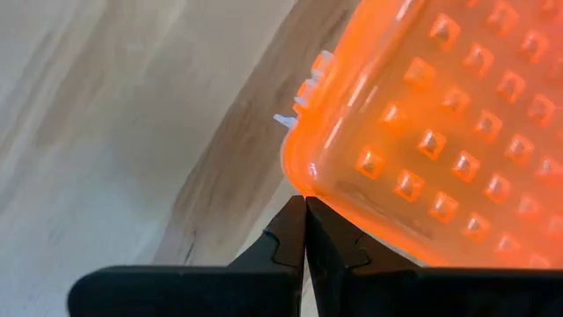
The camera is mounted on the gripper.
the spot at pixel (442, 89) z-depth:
0.128 m.
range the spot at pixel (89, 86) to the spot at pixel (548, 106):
0.225 m.
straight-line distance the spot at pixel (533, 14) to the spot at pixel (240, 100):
0.146 m.
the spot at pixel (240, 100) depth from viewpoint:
0.148 m.
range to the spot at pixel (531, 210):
0.146 m.
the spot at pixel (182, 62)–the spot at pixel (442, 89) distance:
0.124 m.
